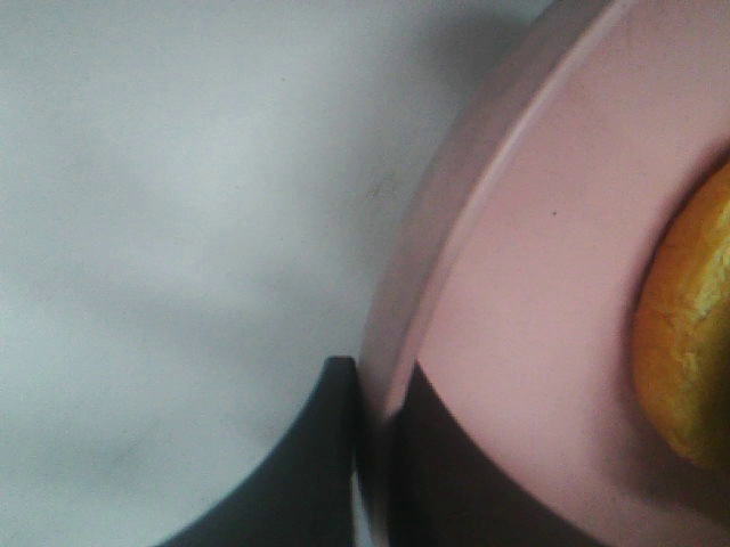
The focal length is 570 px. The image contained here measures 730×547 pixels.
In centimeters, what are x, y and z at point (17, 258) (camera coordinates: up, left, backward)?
(-0.2, 10.1, -16.8)

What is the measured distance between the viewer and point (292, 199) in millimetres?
202

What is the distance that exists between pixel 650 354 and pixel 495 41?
0.427ft

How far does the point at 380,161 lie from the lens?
0.213m

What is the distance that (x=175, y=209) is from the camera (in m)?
0.184

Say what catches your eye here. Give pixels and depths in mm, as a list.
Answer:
- pink plate (513,262): 124 mm

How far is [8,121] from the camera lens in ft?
0.510

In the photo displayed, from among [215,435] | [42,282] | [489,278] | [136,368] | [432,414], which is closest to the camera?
[432,414]

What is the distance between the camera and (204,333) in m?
0.204

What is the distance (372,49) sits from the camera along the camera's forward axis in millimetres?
196

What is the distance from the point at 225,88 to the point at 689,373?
151 millimetres

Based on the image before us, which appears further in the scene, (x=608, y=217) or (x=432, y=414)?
(x=608, y=217)

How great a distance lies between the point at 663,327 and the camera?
5.60 inches

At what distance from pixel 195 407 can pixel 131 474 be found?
1.29 inches

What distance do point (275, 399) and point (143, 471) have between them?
0.175ft

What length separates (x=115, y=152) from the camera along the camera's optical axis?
0.170 metres

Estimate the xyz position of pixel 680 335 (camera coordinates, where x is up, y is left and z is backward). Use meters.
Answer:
(-0.020, -0.076, -0.138)

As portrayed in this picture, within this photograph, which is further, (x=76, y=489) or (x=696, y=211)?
(x=76, y=489)
